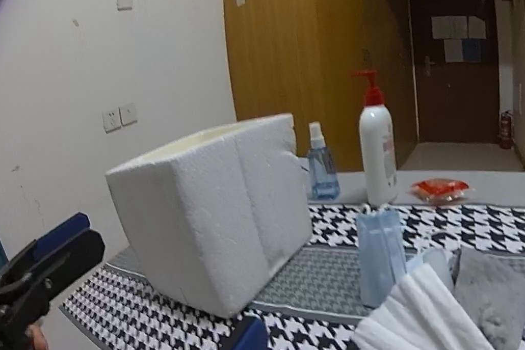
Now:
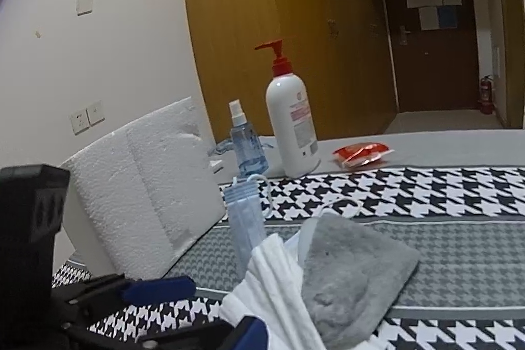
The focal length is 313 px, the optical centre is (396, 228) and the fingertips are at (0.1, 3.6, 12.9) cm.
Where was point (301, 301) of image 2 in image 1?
[472, 323]
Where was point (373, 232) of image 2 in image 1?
[502, 265]
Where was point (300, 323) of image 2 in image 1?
[472, 342]
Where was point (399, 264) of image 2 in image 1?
[524, 292]
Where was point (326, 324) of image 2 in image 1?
[499, 341]
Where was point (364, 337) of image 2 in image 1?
out of view
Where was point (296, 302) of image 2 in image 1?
[466, 323]
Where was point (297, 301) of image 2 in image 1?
[467, 323]
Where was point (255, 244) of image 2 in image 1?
[400, 271]
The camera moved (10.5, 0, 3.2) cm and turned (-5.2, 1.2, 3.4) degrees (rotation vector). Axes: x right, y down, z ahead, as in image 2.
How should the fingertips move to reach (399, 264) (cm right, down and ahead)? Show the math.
Match in image 1: (524, 292)
Lens distortion: too large to triangulate
Depth by eye ≈ 22.4 cm
Right of the camera = (x - centre x) × depth / focal length = (399 - 396) × 22.4 / 313 = 0.2 cm
Down from the camera = (y - centre y) × depth / focal length = (264 - 228) × 22.4 / 313 = 2.6 cm
Offset = (right, down, depth) - fingertips = (0.2, 2.6, 22.4) - (0.1, 3.6, 12.9) = (0.1, -1.0, 9.5) cm
Between the fingers? no
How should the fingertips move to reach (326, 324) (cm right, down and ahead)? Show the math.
Match in image 1: (499, 341)
Lens distortion: too large to triangulate
Depth by eye ≈ 16.3 cm
Right of the camera ≈ -3.9 cm
Down from the camera ≈ 5.3 cm
Offset = (right, down, depth) - fingertips = (-3.9, 5.3, 16.3) - (0.1, 3.6, 12.9) = (-4.0, 1.7, 3.4) cm
Between the fingers? no
